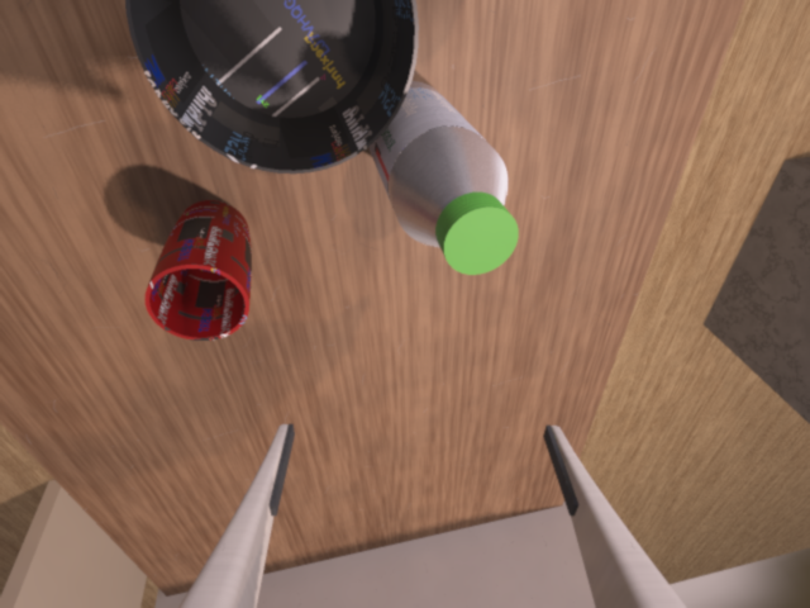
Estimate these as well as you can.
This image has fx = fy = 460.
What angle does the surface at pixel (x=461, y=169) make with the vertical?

27 degrees

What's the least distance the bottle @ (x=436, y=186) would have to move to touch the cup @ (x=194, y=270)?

8.6cm

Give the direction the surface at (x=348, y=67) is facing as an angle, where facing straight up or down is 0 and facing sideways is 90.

0 degrees

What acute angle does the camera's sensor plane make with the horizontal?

40 degrees

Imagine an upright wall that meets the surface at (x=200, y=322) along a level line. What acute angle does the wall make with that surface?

0 degrees

